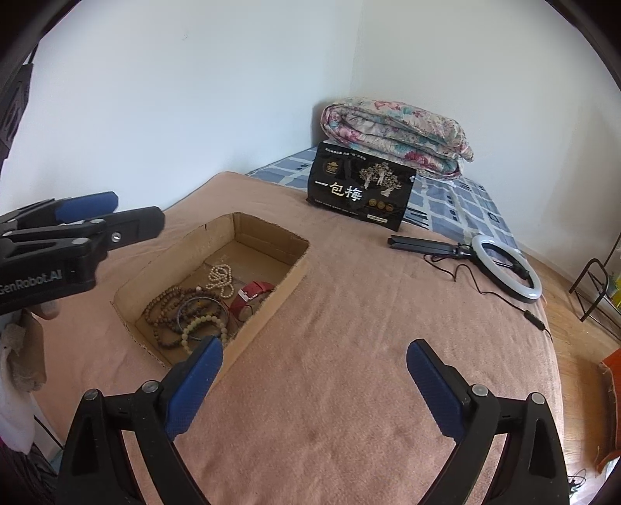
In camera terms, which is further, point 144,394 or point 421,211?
point 421,211

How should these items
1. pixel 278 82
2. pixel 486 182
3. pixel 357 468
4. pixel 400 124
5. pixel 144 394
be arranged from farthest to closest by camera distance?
1. pixel 486 182
2. pixel 400 124
3. pixel 278 82
4. pixel 357 468
5. pixel 144 394

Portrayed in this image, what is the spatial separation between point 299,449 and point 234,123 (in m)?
0.787

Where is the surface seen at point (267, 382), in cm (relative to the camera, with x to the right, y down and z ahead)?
(-5.2, 12.8, 25.0)

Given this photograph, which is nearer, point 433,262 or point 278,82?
point 433,262

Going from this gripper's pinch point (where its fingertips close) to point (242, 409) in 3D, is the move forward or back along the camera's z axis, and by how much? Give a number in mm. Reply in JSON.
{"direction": "forward", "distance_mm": 91}

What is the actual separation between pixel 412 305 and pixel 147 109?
0.662m

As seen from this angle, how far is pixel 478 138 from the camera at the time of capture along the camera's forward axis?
42.02 inches

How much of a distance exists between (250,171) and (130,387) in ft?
2.497

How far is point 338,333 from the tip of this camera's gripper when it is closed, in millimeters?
192

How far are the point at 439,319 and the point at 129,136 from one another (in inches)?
27.41

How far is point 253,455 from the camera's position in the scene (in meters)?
0.184

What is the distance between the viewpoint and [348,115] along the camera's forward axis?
946 millimetres

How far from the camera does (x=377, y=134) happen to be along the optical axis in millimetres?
966

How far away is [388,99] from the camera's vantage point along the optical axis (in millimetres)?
1184

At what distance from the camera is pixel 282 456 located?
0.612ft

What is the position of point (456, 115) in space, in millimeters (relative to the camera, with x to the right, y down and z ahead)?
(900, -962, 1054)

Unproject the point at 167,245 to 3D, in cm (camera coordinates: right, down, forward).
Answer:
(-28.0, -4.8, 40.2)

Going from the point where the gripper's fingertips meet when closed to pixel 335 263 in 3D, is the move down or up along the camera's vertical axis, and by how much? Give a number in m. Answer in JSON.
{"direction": "up", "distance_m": 0.048}

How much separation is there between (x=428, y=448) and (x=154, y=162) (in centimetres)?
72.1

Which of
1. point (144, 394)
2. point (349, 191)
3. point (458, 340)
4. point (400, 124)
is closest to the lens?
point (144, 394)

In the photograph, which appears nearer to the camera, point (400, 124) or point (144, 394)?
point (144, 394)

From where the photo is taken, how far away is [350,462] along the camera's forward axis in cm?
18.6

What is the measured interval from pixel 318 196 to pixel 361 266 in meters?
0.220

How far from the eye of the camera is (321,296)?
0.360m

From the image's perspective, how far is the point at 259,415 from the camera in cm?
21.8

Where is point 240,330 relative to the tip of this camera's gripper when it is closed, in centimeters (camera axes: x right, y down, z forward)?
(-7.3, 2.5, 9.9)
